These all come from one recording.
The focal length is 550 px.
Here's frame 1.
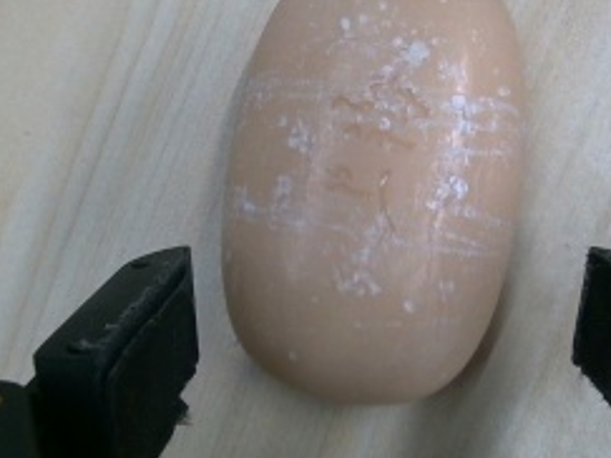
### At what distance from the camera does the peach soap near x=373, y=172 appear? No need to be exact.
I'd say 98mm.

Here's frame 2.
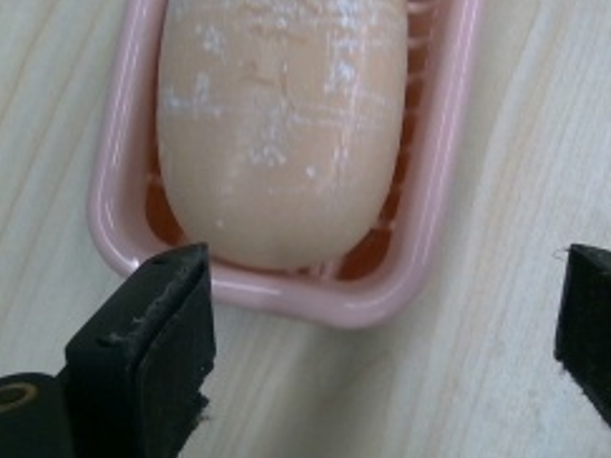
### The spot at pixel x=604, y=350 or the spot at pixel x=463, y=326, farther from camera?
I think the spot at pixel x=463, y=326.

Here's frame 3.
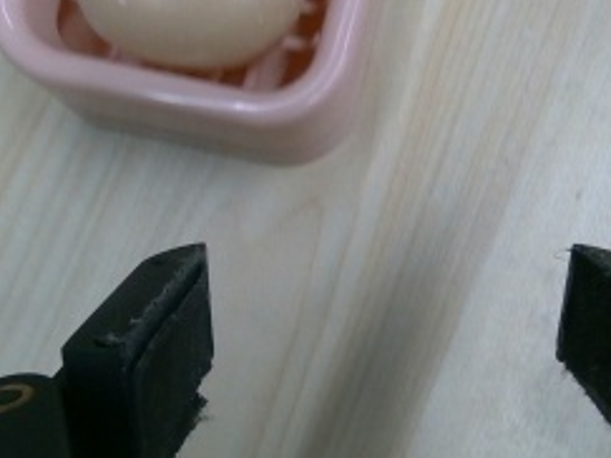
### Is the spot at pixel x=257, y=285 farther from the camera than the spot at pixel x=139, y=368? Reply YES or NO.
YES.

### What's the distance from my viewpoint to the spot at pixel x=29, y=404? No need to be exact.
Roughly 65mm from the viewpoint.

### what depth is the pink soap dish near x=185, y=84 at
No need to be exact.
The pink soap dish near x=185, y=84 sits about 123mm away.

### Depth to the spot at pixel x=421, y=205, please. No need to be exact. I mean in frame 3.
Roughly 147mm from the viewpoint.

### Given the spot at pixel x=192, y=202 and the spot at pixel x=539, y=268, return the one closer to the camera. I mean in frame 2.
The spot at pixel x=192, y=202 is closer to the camera.

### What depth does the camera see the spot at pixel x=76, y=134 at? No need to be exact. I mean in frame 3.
Depth: 156mm.

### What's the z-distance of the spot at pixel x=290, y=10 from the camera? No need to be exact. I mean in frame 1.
It's 111mm away.

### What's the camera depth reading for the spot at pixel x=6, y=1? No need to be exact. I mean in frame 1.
141mm or so.

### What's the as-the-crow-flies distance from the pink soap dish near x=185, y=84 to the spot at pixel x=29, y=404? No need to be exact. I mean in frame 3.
About 79mm apart.

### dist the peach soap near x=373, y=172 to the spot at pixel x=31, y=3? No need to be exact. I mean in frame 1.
The distance is about 102mm.

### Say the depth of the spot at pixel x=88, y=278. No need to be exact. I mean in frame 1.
132mm.

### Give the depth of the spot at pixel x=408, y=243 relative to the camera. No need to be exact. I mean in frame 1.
The camera is 96mm from the spot at pixel x=408, y=243.

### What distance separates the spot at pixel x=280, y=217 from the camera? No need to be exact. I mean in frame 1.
The spot at pixel x=280, y=217 sits about 100mm away.

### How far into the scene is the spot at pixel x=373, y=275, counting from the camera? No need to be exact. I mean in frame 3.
That's 146mm.

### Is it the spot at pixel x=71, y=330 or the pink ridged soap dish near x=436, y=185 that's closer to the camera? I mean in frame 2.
The pink ridged soap dish near x=436, y=185 is closer to the camera.

